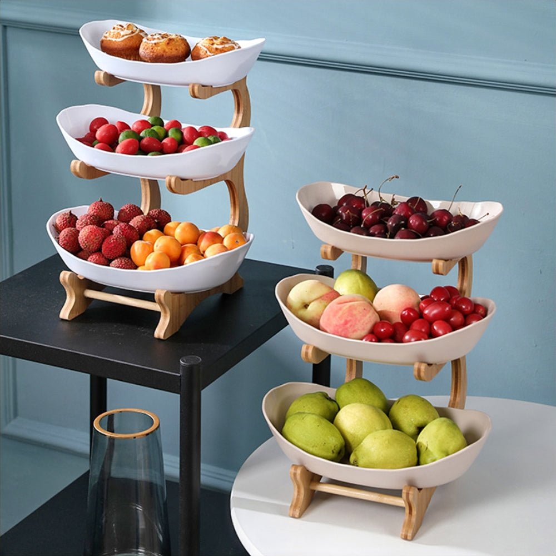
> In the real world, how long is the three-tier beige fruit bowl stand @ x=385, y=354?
approximately 0.39m
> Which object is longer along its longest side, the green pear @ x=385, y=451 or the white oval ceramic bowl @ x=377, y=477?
the white oval ceramic bowl
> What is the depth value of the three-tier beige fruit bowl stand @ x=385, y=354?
approximately 1.77m
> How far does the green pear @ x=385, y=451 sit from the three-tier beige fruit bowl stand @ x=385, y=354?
approximately 0.12m
